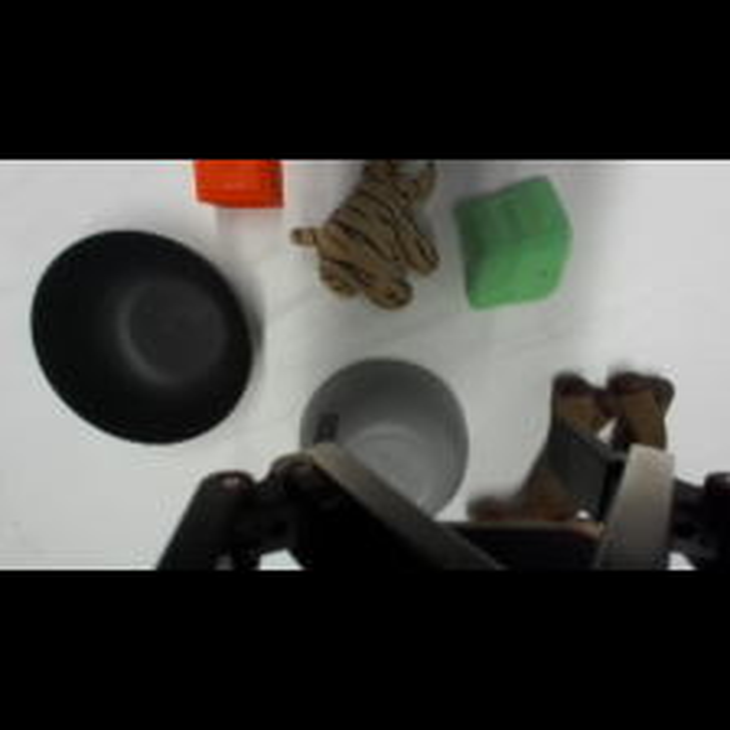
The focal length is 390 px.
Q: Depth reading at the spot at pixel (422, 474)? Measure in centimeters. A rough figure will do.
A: 35
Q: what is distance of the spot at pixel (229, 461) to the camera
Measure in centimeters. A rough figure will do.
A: 42
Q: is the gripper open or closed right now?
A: the gripper is open, with its two fingers spread apart.
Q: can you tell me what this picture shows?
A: a robot gripper is over a white surface with two bowls, a couple of soft-looking animal toys, a green block and a red-orange object on it.
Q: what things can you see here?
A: black bowl, grey bowl, striped plush tiger, green block, red-orange object, brown toy, gripper
